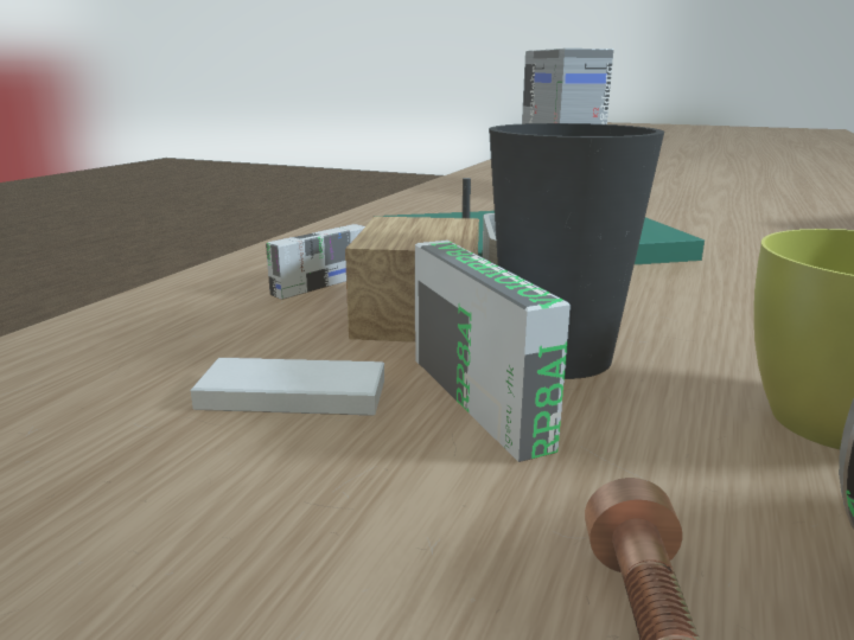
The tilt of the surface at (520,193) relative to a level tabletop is 84 degrees.
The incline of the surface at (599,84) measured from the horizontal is 90 degrees.
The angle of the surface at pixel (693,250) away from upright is 0 degrees.
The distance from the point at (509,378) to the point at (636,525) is 2.6 inches.
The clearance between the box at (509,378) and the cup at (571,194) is 0.7 inches.
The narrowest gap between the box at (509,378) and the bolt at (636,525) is 1.7 inches.
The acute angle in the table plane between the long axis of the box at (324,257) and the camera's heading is 43 degrees.
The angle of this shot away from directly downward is 70 degrees.
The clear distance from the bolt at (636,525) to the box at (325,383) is 3.8 inches.
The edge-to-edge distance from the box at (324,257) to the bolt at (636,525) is 9.5 inches.
